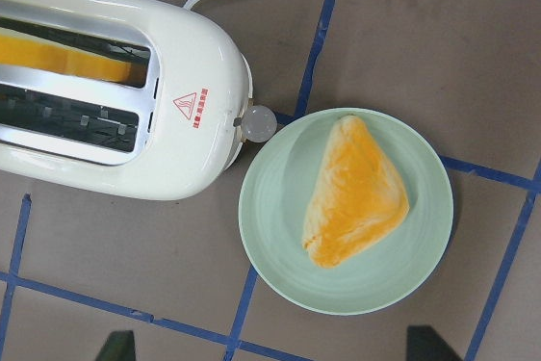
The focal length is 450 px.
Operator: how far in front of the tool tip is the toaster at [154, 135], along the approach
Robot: Around 5.2 inches to go.
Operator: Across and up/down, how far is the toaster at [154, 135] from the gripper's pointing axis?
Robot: Shift 2.5 inches left and 2.7 inches up.
